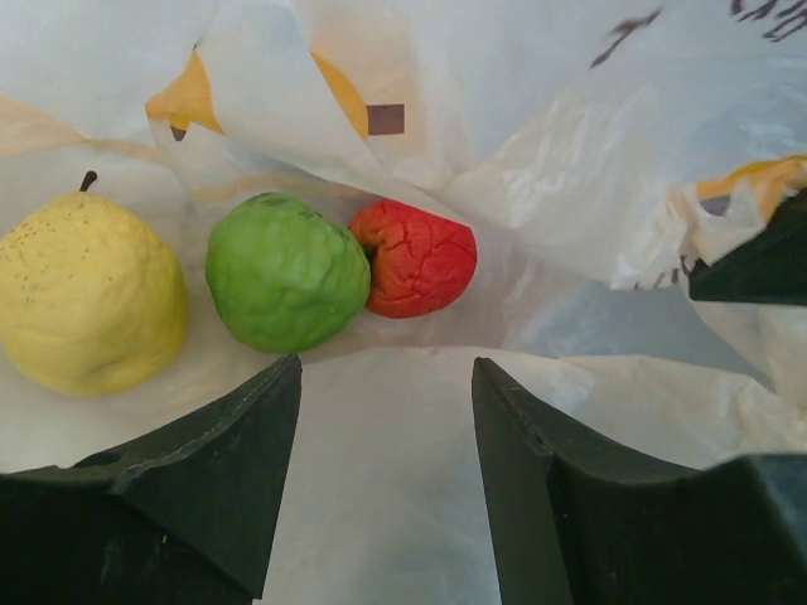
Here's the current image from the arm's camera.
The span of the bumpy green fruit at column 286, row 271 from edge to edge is 2.7 inches.
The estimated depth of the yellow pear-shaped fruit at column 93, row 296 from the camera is 7.1 inches.
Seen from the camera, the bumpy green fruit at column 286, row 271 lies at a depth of 8.0 inches.
